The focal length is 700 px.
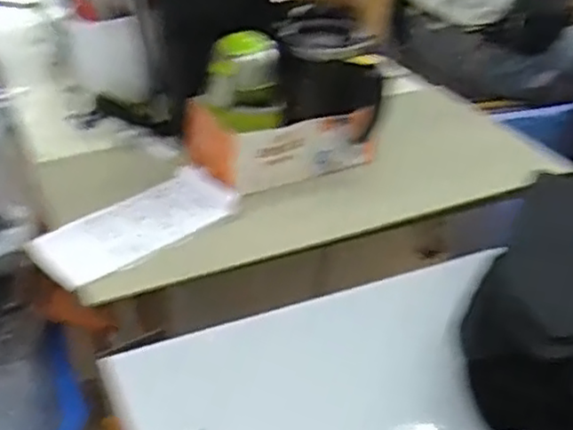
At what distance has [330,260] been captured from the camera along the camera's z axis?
85.8cm

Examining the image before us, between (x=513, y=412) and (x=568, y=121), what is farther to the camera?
(x=568, y=121)

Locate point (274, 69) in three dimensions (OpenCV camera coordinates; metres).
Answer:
(-0.013, -0.146, 0.701)

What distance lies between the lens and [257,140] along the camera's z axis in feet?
2.222

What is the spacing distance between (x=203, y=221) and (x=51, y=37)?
51.1 cm

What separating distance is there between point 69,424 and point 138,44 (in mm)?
413

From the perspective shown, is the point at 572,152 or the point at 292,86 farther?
the point at 572,152

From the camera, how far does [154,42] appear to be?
772 millimetres

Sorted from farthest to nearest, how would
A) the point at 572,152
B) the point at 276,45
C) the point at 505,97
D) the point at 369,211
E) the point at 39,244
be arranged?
1. the point at 505,97
2. the point at 572,152
3. the point at 369,211
4. the point at 276,45
5. the point at 39,244

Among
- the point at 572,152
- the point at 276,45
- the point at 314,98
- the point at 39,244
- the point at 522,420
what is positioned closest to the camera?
the point at 522,420

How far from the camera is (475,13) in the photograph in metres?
1.591

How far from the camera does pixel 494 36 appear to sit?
1.594 meters

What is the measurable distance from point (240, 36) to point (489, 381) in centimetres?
39.9

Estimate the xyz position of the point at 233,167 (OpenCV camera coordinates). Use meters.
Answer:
(-0.053, -0.047, 0.696)

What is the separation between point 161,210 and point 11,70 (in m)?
0.500

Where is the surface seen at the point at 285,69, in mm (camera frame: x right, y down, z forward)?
(-1, -147, 709)

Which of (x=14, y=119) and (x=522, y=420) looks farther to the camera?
(x=14, y=119)

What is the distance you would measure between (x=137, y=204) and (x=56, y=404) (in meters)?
0.229

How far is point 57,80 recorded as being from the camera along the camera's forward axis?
3.263 ft

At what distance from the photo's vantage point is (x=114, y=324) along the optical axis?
719 millimetres

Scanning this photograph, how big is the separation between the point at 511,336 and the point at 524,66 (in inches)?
49.89

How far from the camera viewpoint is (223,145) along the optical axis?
2.291ft

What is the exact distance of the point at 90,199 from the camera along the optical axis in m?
0.764
